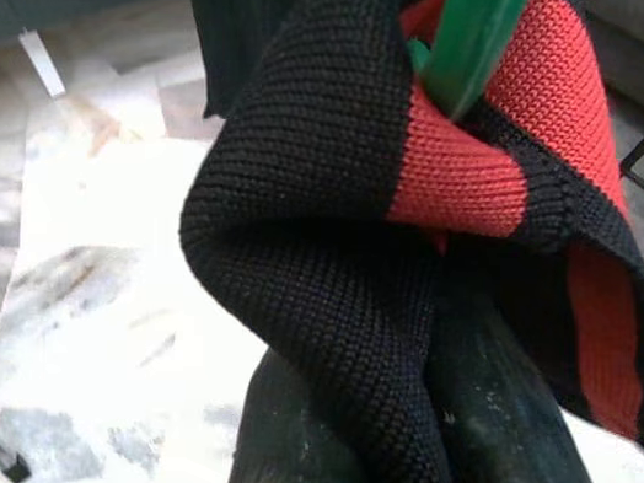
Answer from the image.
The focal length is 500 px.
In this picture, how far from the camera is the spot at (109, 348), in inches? about 31.8 in
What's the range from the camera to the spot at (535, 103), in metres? about 0.061 m
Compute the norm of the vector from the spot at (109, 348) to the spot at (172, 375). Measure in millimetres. about 116 mm
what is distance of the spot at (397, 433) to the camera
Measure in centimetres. about 5.2 cm
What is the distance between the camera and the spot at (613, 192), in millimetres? about 62 mm
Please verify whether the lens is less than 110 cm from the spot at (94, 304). yes
